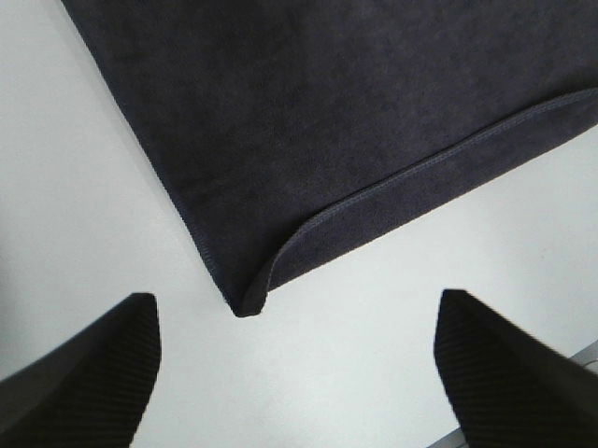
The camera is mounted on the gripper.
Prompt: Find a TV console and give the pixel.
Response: TV console not found

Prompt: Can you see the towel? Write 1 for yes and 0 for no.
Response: 1

